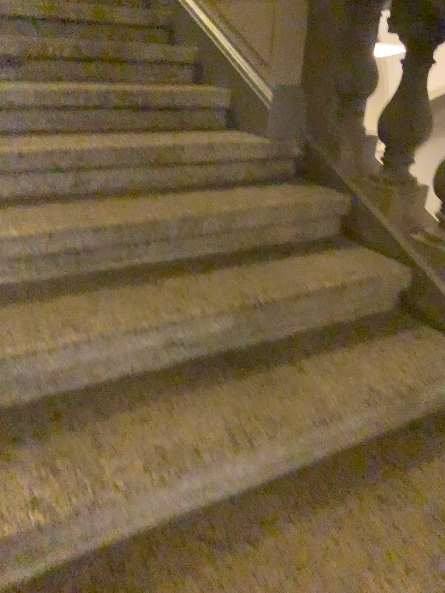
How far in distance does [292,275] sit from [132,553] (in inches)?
33.5

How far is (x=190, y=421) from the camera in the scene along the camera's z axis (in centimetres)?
111

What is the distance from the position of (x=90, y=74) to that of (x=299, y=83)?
33.5 inches

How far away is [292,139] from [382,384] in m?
1.11

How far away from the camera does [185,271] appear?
1.49 metres

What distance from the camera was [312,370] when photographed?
4.27ft

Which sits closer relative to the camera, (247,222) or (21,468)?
(21,468)

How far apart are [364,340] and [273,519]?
1.97 feet

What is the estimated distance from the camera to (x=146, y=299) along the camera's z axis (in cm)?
129

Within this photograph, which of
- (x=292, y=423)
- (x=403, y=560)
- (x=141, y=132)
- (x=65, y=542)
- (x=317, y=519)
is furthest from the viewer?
(x=141, y=132)

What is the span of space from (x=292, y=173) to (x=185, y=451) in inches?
51.4

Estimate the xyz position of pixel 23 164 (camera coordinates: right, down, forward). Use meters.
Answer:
(-0.62, -0.39, 1.55)

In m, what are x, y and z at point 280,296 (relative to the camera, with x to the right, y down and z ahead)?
(0.17, 0.02, 1.40)

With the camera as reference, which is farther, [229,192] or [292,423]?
[229,192]

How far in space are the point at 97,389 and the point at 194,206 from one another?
68 cm

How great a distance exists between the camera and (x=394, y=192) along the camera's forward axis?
173 centimetres

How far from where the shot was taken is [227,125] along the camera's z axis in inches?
85.9

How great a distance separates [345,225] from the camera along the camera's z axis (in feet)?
5.86

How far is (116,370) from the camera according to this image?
4.14 feet

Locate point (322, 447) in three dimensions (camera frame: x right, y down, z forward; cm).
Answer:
(25, 39, 124)

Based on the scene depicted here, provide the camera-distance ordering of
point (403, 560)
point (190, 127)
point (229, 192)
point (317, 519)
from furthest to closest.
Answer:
1. point (190, 127)
2. point (229, 192)
3. point (317, 519)
4. point (403, 560)

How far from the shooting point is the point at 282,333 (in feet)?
4.81
